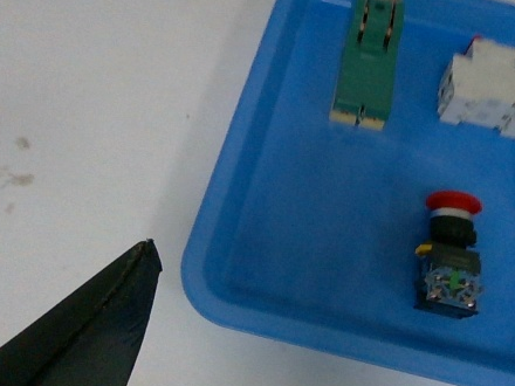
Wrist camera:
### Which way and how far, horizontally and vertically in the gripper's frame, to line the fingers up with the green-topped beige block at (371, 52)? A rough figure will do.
The alignment correction needed for the green-topped beige block at (371, 52) in the end effector's frame is 5 cm to the right and 5 cm down.

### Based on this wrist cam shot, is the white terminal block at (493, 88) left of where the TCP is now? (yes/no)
No.

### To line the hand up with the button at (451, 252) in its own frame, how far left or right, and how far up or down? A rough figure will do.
The alignment correction needed for the button at (451, 252) in the gripper frame is 9 cm to the right and 13 cm down.

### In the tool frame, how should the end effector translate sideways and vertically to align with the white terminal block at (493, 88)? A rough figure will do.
To center the white terminal block at (493, 88) on the tool axis, the gripper moves 14 cm to the right and 7 cm down.

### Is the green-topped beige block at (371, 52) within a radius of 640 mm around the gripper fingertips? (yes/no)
Yes.

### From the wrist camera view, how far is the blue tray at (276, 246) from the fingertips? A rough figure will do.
Straight-line range from the fingertips to the blue tray at (276, 246): 22 cm.

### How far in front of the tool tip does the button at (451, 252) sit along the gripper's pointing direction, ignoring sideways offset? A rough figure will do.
The remaining forward travel before the fingers are even with the button at (451, 252) is 14 cm.

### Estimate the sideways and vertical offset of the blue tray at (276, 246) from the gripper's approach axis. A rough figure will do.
Aligning the claw with the blue tray at (276, 246) in gripper coordinates takes 2 cm to the left and 15 cm down.

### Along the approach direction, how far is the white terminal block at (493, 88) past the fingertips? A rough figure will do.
The axial distance from the jaws to the white terminal block at (493, 88) is 25 cm.

